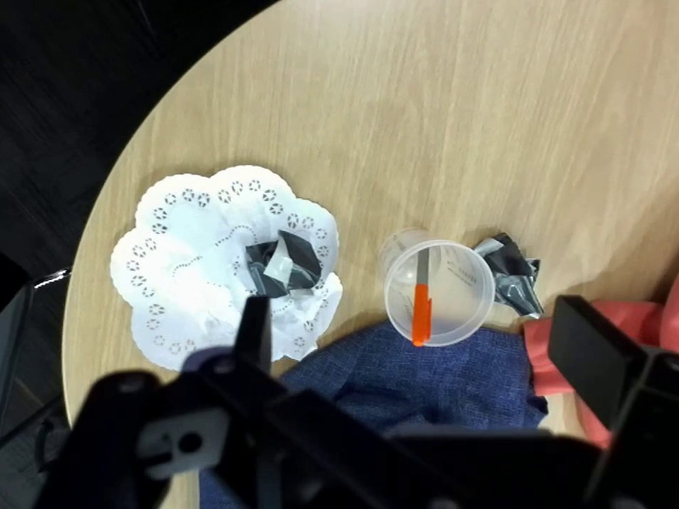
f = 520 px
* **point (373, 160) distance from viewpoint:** 508 millimeters
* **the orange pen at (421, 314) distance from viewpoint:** 447 millimeters
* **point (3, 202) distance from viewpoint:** 1193 millimeters
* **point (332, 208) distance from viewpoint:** 517 millimeters
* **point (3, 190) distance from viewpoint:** 1185 millimeters
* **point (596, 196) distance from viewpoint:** 539 millimeters
